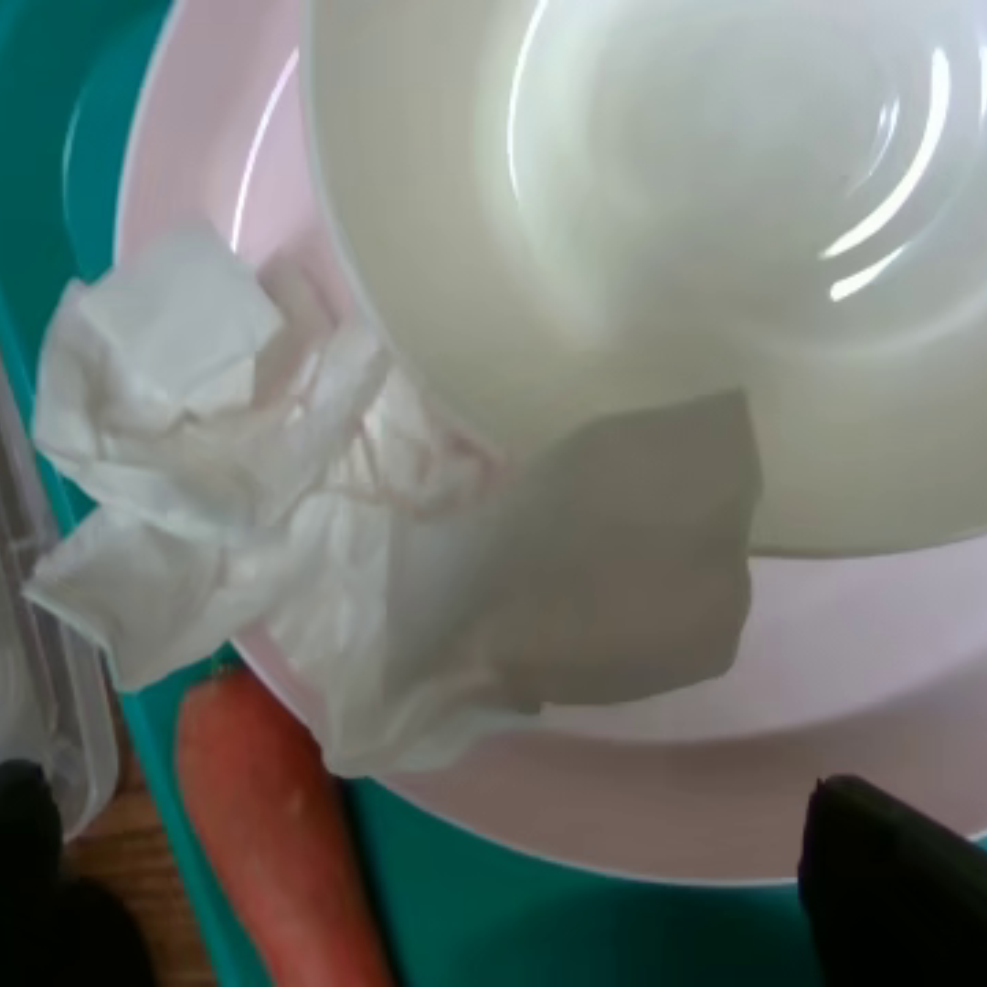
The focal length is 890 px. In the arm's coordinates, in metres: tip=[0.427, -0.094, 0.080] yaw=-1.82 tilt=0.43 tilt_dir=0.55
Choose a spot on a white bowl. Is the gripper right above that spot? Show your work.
White bowl: pixel (914, 215)
Where the gripper would land: (475, 737)
Offset right in the image ≈ 0.054 m
Offset up in the image ≈ 0.069 m
Image right, in the arm's axes = (cos(yaw), sin(yaw)) = (cos(-1.82), sin(-1.82)) = (-0.247, -0.969)
Image up, in the arm's axes = (-sin(yaw), cos(yaw)) = (0.969, -0.247)
Move = offset right × image right + offset up × image up = 0.054 × (-0.247, -0.969) + 0.069 × (0.969, -0.247) = (0.054, -0.069) m
Goal = tip + move = (0.427, -0.094) + (0.054, -0.069) = (0.481, -0.163) m
Distance to move = √(0.054² + (-0.069)²) = 0.088 m
Lined up (within 0.02 m)? 0.088 ≥ 0.02, so no
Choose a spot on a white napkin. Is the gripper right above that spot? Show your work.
White napkin: pixel (470, 588)
Where the gripper would land: (475, 737)
Offset right in the image ≈ 0.000 m
Offset up in the image ≈ 0.021 m
Image right, in the arm's axes = (cos(yaw), sin(yaw)) = (cos(-1.82), sin(-1.82)) = (-0.247, -0.969)
Image up, in the arm's axes = (-sin(yaw), cos(yaw)) = (0.969, -0.247)
Move = offset right × image right + offset up × image up = 0.000 × (-0.247, -0.969) + 0.021 × (0.969, -0.247) = (0.020, -0.005) m
Goal = tip + move = (0.427, -0.094) + (0.020, -0.005) = (0.447, -0.099) m
Distance to move = √(0.020² + (-0.005)²) = 0.021 m
Lined up (within 0.02 m)? 0.021 ≥ 0.02, so no
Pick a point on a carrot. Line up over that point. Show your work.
Carrot: pixel (256, 782)
Where the gripper would land: (475, 737)
Offset right in the image ≈ -0.053 m
Offset up in the image ≈ -0.033 m
Image right, in the arm's axes = (cos(yaw), sin(yaw)) = (cos(-1.82), sin(-1.82)) = (-0.247, -0.969)
Image up, in the arm's axes = (-sin(yaw), cos(yaw)) = (0.969, -0.247)
Move = offset right × image right + offset up × image up = -0.053 × (-0.247, -0.969) + (-0.033) × (0.969, -0.247) = (-0.019, 0.060) m
Goal = tip + move = (0.427, -0.094) + (-0.019, 0.060) = (0.408, -0.034) m
Distance to move = √((-0.019)² + 0.060²) = 0.063 m
Lined up before moving (within 0.02 m)? 0.063 ≥ 0.02, so no
